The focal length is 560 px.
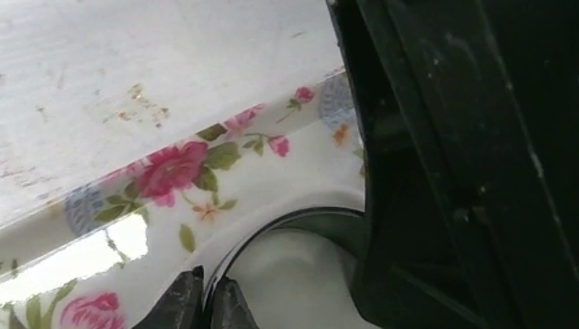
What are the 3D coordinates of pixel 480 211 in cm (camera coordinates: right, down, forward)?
(2.8, 0.7, 8.7)

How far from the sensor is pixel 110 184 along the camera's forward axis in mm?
173

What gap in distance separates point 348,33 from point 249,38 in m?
0.10

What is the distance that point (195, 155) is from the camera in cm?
18.1

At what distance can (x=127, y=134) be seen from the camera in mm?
178

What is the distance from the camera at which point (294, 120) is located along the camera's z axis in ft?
0.64

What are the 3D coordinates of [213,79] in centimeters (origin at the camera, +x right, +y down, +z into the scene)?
(-2.6, -2.8, 19.1)

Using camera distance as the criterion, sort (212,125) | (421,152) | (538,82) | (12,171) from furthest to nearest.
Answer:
(212,125) → (12,171) → (421,152) → (538,82)

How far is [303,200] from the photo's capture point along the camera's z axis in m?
0.19

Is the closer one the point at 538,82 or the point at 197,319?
the point at 538,82

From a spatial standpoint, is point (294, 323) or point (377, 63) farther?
point (294, 323)

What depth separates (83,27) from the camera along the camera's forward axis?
182mm

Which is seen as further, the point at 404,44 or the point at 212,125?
the point at 212,125

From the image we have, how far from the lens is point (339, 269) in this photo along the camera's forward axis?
0.599ft

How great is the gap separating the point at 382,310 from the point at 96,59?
11.8 centimetres

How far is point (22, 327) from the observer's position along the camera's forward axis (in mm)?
155

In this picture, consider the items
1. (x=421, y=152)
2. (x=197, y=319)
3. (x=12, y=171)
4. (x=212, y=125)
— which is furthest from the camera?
(x=212, y=125)

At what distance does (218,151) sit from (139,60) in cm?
4.0

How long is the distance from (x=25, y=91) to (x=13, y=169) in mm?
25

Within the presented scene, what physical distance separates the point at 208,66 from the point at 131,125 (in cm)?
3.3

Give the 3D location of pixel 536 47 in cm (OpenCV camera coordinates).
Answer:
(2.8, -1.3, 6.9)

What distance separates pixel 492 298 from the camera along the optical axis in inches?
3.68

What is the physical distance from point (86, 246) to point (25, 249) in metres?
0.02
